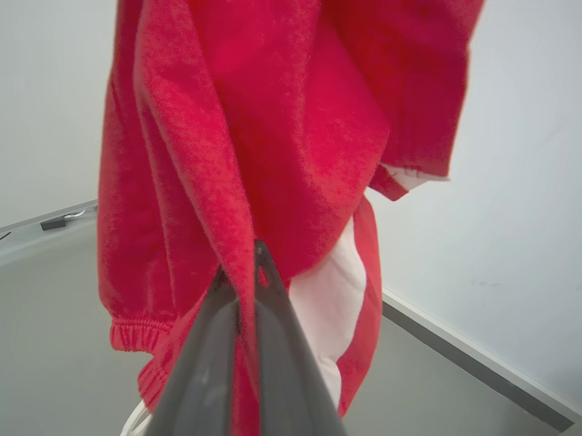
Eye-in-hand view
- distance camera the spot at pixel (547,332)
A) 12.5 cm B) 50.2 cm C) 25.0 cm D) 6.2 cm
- B
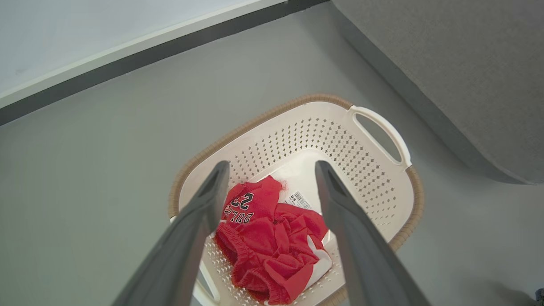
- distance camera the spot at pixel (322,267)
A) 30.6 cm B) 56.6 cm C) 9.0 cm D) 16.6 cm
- A
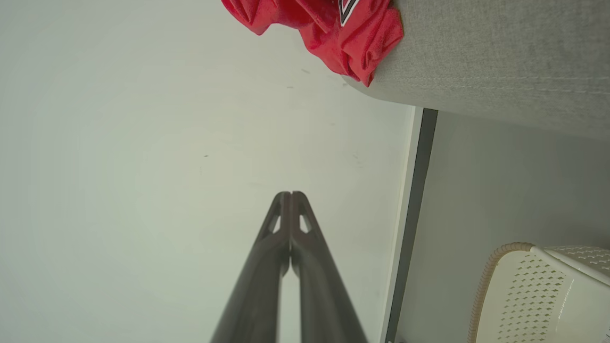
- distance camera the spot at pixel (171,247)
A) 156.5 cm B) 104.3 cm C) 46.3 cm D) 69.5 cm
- D
